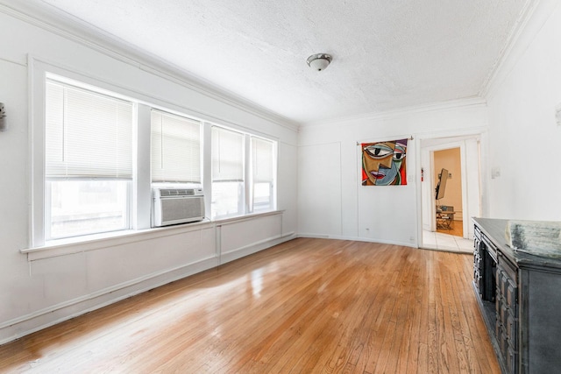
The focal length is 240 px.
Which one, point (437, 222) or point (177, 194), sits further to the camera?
point (437, 222)

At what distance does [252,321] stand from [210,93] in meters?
3.19

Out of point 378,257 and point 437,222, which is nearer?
point 378,257

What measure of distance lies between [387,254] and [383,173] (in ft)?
5.55

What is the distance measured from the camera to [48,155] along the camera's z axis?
2221 mm

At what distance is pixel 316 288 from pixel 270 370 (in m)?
1.39

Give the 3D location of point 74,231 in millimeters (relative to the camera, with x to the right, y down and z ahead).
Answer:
(-2091, 453, 2436)

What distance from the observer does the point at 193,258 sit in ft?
11.2

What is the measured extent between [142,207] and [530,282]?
3392 mm

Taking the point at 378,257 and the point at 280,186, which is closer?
the point at 378,257

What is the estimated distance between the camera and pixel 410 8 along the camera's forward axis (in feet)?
6.97

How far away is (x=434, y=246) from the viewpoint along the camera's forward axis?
4.77m

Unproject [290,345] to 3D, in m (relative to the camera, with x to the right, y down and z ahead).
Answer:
(0.08, 1.23, 1.86)

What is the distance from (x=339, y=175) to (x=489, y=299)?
3647 millimetres

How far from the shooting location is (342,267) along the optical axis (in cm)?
363

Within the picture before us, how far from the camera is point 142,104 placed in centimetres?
290

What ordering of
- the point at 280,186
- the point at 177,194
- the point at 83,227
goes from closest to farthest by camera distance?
the point at 83,227 < the point at 177,194 < the point at 280,186

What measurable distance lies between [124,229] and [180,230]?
0.63 meters

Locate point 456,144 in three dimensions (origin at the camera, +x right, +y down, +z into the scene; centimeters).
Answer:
(413, -101, 564)

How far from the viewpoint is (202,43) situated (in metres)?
2.62

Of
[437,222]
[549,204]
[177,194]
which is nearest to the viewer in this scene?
[549,204]

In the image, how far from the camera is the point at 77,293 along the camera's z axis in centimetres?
230

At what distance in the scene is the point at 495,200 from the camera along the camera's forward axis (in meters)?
3.66
